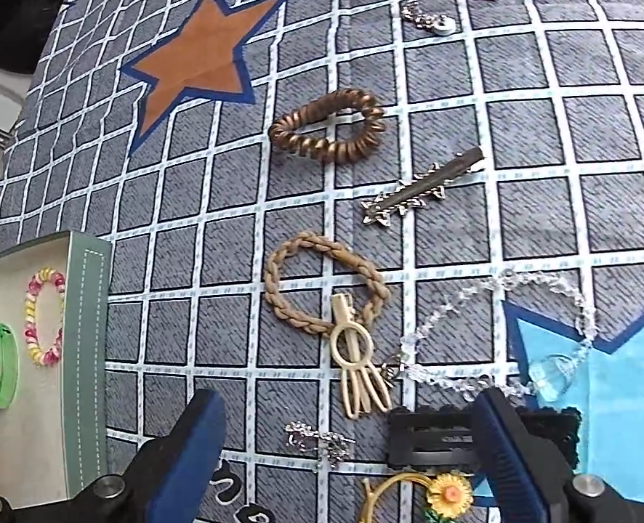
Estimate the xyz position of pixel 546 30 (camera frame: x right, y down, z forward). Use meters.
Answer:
(0.118, -0.126, 0.194)

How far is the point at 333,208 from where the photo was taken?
0.718 ft

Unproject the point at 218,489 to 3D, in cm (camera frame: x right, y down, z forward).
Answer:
(-5.6, 11.9, 20.9)

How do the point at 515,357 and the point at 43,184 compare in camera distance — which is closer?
the point at 515,357

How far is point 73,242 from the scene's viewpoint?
246 millimetres

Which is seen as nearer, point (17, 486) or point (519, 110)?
point (519, 110)

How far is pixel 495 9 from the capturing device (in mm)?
212

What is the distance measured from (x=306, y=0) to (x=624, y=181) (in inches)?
8.93

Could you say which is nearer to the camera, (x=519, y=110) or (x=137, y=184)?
(x=519, y=110)

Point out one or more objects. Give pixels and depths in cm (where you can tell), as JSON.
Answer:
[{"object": "cream clip", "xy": [354, 361], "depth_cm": 19.1}, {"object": "black comb clip", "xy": [431, 434], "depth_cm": 17.0}, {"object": "brown coil tie", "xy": [328, 125]}, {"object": "crystal necklace", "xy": [496, 339]}, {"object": "silver hair clip", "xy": [421, 188], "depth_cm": 19.7}, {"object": "box", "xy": [86, 339], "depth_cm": 24.7}]

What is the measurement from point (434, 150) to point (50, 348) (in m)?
0.29

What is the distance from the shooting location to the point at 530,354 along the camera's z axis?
0.550ft

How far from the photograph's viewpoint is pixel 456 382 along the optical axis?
0.18 meters

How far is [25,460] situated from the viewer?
0.902ft

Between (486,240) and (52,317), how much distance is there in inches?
11.53

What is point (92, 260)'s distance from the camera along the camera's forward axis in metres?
0.26

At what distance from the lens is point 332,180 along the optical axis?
0.728 ft

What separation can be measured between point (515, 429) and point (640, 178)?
0.15m
